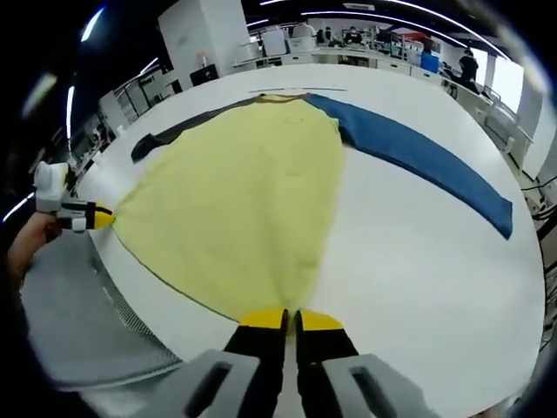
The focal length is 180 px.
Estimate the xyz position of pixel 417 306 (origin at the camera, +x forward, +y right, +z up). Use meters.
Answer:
(0.105, 0.099, -0.063)

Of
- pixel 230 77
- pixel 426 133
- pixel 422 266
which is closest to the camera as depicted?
pixel 422 266

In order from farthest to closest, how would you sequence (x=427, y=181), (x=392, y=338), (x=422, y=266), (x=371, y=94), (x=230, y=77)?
1. (x=230, y=77)
2. (x=371, y=94)
3. (x=427, y=181)
4. (x=422, y=266)
5. (x=392, y=338)

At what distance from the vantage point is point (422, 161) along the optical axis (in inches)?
7.19

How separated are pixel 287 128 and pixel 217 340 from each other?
11.05 inches

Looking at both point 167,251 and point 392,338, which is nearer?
point 392,338

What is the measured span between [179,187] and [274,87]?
43.9cm

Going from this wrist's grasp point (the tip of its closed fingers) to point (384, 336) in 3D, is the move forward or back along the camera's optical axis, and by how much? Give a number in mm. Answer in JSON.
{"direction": "back", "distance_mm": 28}

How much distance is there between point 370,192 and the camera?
0.559ft

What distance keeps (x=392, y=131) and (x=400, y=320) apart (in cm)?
25.9

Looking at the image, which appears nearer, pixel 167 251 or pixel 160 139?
pixel 167 251

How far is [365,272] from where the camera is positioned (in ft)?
0.424

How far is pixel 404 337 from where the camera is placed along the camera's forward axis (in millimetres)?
94

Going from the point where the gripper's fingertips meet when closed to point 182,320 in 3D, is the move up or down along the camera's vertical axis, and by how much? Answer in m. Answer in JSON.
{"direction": "down", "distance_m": 0.030}

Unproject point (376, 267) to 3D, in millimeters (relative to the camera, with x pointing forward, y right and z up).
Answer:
(129, 69, -34)

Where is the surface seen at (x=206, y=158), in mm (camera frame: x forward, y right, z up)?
(248, -123, 99)

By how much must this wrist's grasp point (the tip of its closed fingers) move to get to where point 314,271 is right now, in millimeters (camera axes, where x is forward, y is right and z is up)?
(8, 9, 19)

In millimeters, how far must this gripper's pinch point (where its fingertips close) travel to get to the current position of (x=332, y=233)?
59

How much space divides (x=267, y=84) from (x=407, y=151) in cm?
51.5

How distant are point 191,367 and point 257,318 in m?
0.052

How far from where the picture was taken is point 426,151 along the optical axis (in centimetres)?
19.3

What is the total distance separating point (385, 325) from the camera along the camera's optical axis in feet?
0.340

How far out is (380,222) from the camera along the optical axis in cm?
15.0

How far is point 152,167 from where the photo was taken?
288 millimetres

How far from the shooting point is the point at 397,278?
0.396 ft

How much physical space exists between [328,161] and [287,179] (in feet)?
0.177

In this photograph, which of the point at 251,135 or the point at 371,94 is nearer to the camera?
the point at 251,135
